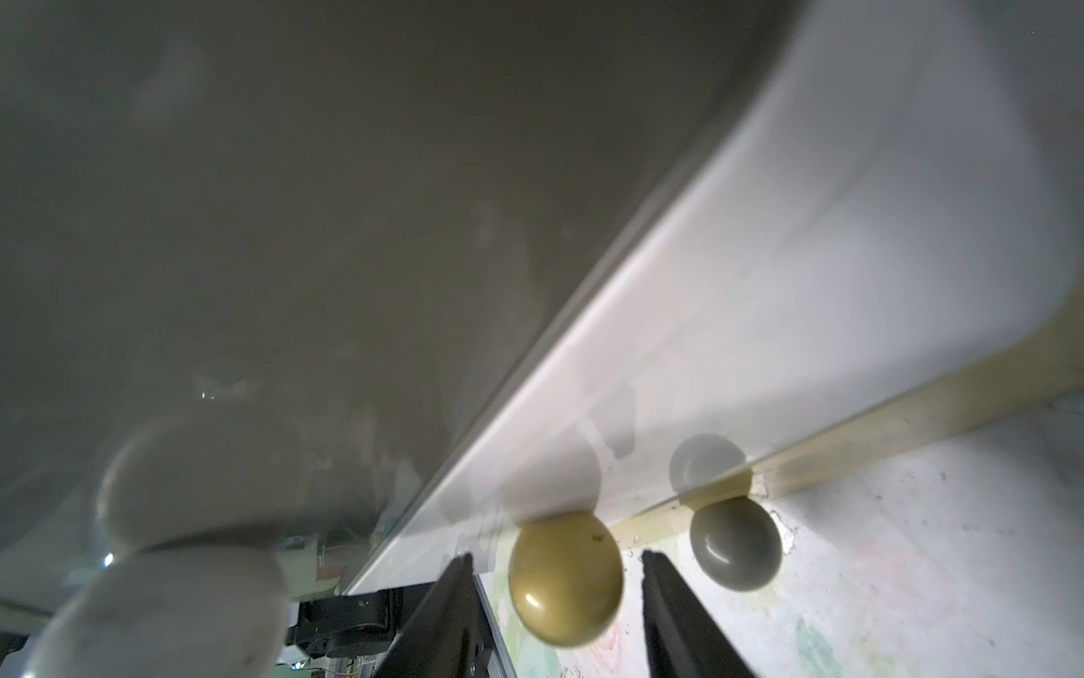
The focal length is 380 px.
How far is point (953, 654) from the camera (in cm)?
10.8
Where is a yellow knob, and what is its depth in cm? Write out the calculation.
Location: (566, 580)
Edges: (510, 593), (623, 568)
Size in pixels = √((623 - 510)² + (593 - 568)²) = 116 px
Physical size ≈ 2.6 cm
Depth = focal length × physical size / size in pixels = 380 × 2.6 / 116 = 8.5 cm
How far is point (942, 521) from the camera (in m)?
0.113
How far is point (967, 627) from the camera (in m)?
0.107
